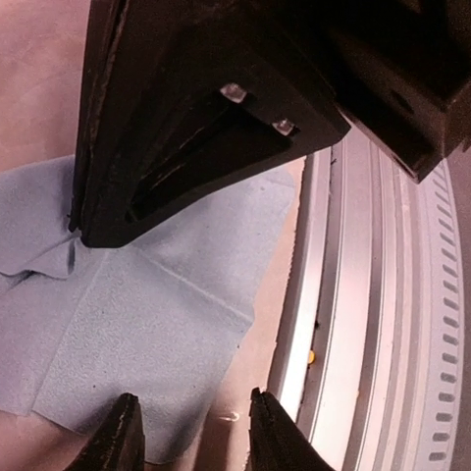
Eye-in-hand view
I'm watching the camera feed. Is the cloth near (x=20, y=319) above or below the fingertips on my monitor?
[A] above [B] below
A
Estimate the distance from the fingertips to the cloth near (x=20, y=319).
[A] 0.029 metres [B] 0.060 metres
B
